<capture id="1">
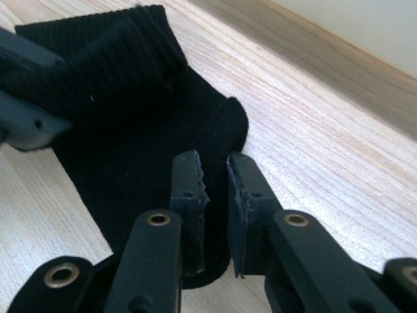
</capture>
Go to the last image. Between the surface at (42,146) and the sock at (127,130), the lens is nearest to the surface at (42,146).
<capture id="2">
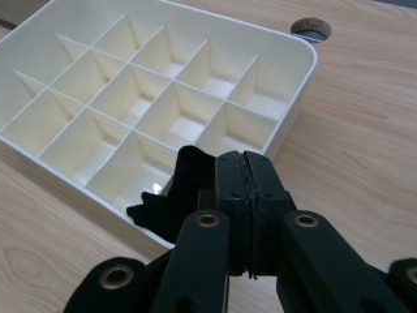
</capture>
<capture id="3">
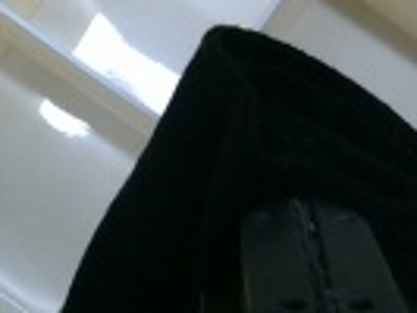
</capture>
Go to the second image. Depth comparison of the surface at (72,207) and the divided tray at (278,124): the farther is the surface at (72,207).
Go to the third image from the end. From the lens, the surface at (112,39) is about 10 centimetres away.
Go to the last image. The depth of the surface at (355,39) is 18 centimetres.
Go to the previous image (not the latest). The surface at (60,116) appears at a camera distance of 31 centimetres.
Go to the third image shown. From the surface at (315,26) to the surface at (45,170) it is 8 centimetres.
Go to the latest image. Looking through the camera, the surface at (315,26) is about 18 centimetres away.
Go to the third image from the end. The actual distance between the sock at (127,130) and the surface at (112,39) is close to 4 centimetres.
